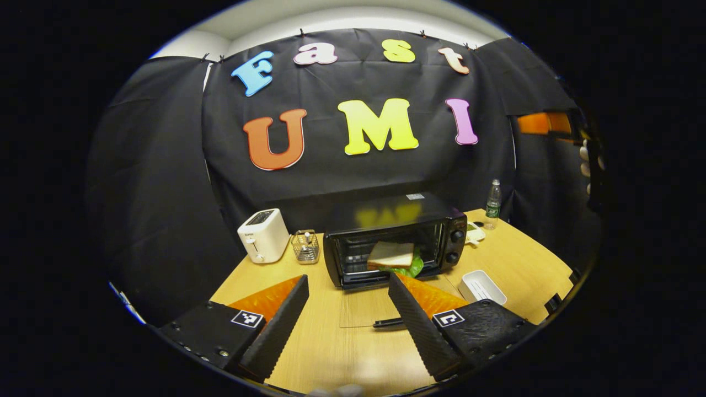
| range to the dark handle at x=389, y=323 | 9.6 inches |
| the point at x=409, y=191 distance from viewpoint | 28.1 inches |
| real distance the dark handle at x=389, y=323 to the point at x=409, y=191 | 23.2 inches |
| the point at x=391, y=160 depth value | 26.9 inches |
